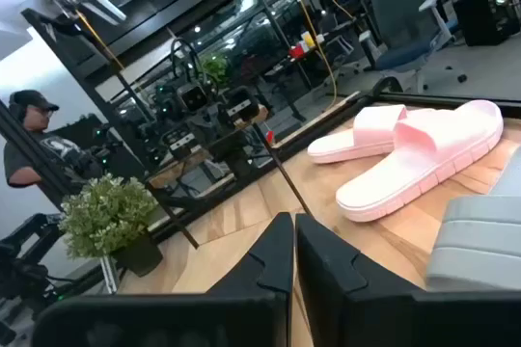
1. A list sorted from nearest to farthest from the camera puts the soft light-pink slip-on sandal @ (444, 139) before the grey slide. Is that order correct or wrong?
wrong
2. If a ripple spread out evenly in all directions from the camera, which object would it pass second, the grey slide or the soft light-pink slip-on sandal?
the soft light-pink slip-on sandal
